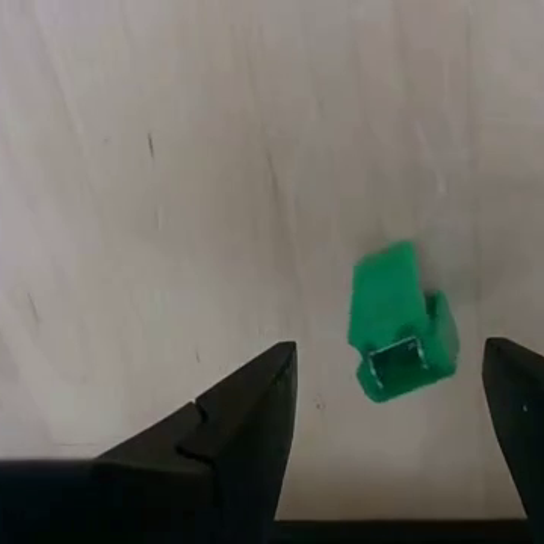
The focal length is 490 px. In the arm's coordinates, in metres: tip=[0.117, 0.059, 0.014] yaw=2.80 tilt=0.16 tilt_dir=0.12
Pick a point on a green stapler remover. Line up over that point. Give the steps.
Green stapler remover: at (399, 333)
Spot straight below the gripper: (389, 357)
Error right in the picture ~ 0.002 m
Error up in the picture ~ 0.010 m
Picture right, in the arm's axes = (cos(yaw), sin(yaw)) = (cos(2.80), sin(2.80)) = (-0.942, 0.335)
Picture up, in the arm's axes = (-sin(yaw), cos(yaw)) = (-0.335, -0.942)
Move = error right * picture right + error up * picture up = 0.002 * (-0.942, 0.335) + 0.010 * (-0.335, -0.942) = (-0.005, -0.009) m
Goal = tip + move = (0.117, 0.059) + (-0.005, -0.009) = (0.112, 0.050) m
Distance to move = sqrt((-0.005)**2 + (-0.009)**2) = 0.010 m
Lined up already (within 0.02 m)? 0.010 < 0.02, so yes
